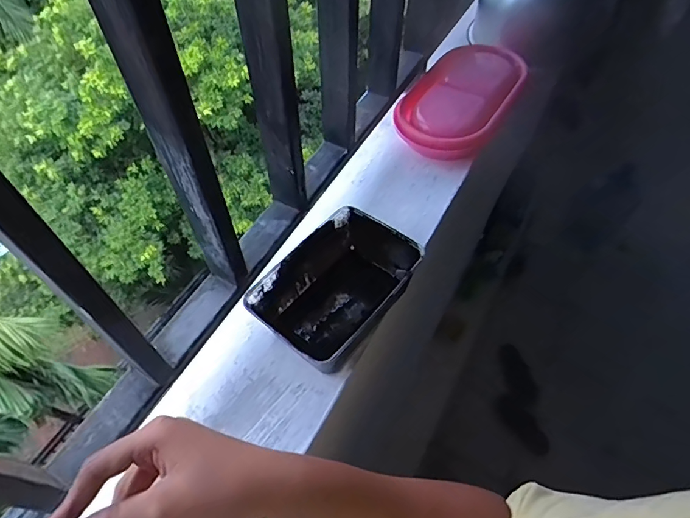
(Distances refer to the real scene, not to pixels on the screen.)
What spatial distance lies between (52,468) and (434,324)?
159.5cm

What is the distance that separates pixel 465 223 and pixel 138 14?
5.130 ft

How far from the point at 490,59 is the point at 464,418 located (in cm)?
147.6

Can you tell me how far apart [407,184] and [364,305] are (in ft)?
0.683

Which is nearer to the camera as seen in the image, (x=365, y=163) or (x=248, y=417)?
(x=248, y=417)

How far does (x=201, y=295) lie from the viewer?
454 mm

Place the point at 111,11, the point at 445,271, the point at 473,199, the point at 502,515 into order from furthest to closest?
the point at 445,271 > the point at 473,199 > the point at 502,515 > the point at 111,11

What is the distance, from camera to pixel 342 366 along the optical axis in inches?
18.37

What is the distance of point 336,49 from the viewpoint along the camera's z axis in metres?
0.467

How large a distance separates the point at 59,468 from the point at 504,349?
6.349 ft

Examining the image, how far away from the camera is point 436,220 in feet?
1.910

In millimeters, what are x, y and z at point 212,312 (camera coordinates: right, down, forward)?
(-130, 53, 443)

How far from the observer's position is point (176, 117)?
0.286 meters

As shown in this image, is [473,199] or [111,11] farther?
[473,199]

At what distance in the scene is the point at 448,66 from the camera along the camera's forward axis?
0.740 m

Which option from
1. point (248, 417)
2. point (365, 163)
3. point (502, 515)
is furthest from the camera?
point (365, 163)

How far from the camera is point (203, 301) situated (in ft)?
1.479

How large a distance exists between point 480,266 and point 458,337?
1.036 feet

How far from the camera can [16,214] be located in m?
0.219

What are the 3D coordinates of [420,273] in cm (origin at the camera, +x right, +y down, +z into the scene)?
(29.9, 5.8, 179.5)

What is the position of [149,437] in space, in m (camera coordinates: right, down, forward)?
(-0.125, 0.115, 0.290)

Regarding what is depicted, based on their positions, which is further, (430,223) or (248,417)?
(430,223)

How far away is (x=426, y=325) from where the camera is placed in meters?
1.819
